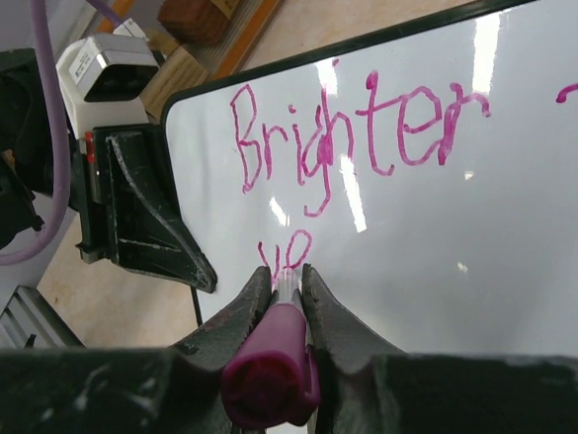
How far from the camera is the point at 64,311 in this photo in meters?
0.58

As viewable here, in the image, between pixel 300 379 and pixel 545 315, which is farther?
pixel 545 315

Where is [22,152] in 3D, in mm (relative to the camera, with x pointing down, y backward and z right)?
(-48, -293, -200)

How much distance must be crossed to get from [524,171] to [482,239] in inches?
1.18

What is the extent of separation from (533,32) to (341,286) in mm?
134

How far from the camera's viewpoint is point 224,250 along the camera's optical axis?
0.26m

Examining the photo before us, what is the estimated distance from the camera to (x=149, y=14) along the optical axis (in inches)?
24.25

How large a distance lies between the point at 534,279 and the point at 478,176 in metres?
0.04

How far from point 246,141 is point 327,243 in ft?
0.24

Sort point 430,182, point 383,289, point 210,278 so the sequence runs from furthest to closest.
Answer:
1. point 210,278
2. point 383,289
3. point 430,182

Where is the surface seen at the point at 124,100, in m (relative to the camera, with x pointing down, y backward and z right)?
(-0.083, -0.279, -0.117)

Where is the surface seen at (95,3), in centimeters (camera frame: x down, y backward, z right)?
(-14.2, -26.0, -12.9)

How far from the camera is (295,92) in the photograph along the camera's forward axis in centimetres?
19.4

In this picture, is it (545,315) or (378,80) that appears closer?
(545,315)

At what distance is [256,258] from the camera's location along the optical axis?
0.24 m

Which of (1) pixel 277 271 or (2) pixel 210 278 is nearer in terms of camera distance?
(1) pixel 277 271

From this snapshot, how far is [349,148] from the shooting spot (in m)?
0.18

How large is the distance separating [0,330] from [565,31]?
83.4 cm

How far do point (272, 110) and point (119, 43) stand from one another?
124 mm

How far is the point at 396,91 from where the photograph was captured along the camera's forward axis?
0.534ft

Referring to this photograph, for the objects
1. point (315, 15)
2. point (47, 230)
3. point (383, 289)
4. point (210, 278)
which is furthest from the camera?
point (315, 15)

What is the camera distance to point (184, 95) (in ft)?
0.81

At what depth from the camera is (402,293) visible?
0.18 meters
